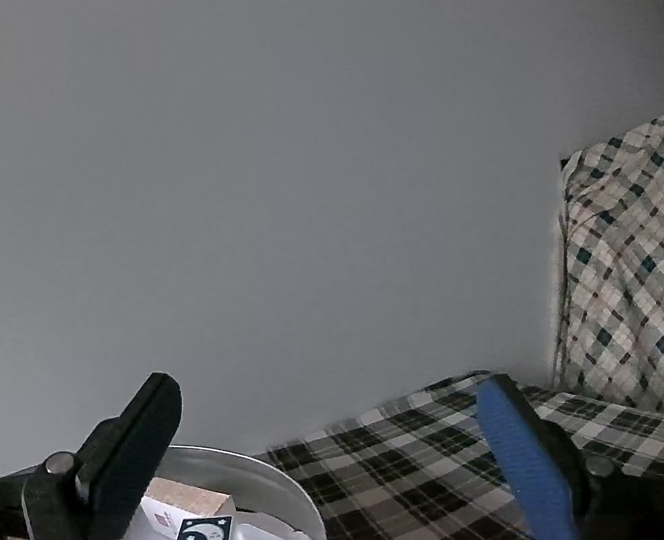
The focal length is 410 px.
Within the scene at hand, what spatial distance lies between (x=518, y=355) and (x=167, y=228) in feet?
1.678

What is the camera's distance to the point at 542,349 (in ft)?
1.952

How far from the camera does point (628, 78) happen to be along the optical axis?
0.775 metres

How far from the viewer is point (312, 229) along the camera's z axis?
0.429m

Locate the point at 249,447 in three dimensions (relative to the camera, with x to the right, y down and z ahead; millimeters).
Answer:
(-87, 189, 402)

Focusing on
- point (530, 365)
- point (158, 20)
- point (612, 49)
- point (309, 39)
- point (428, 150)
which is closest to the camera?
point (158, 20)

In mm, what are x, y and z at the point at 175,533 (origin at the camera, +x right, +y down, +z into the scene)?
(-111, 189, 235)

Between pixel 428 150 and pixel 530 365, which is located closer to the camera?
pixel 428 150

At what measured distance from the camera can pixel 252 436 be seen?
0.403 meters

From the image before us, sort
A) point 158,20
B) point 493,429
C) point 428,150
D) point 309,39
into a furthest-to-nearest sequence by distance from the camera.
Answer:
1. point 428,150
2. point 309,39
3. point 158,20
4. point 493,429

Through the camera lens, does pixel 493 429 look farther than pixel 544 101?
No

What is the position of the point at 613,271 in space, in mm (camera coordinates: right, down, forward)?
(433, 4, 525)

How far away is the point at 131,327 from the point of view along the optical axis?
35.6cm

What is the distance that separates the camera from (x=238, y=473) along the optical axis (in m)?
0.263

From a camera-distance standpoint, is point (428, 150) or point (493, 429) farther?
point (428, 150)

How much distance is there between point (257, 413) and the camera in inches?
16.01

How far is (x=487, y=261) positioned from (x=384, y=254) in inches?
6.67

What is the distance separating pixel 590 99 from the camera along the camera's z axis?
0.671 metres

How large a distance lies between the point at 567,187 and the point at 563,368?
0.300m

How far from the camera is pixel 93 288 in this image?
341 mm

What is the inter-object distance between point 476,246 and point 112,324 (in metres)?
0.447

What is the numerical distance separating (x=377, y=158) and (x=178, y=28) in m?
0.269

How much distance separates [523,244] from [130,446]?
1.961ft
